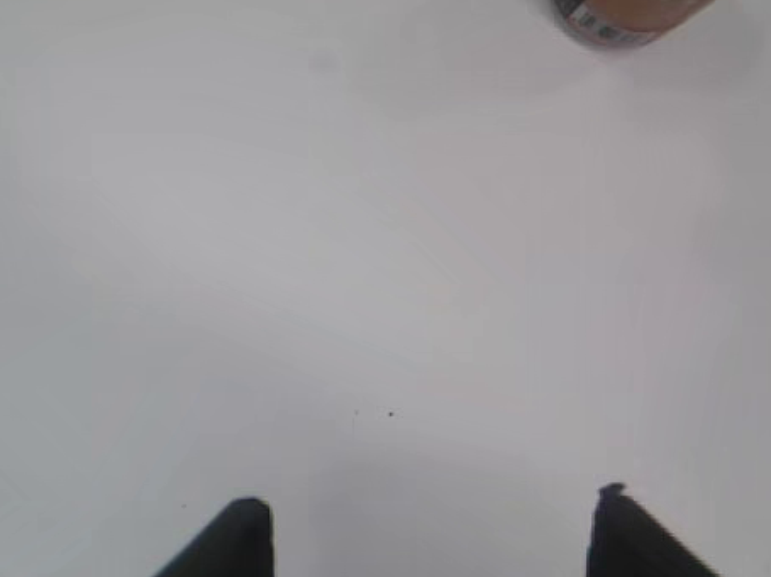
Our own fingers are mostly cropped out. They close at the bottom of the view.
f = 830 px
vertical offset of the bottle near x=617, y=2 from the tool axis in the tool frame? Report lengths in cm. Move 7.7 centimetres up.
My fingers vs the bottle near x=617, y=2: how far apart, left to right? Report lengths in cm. Roughly 6.1 centimetres right for the bottle near x=617, y=2.
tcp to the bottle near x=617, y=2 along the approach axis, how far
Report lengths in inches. 7.5 inches from the fingertips.
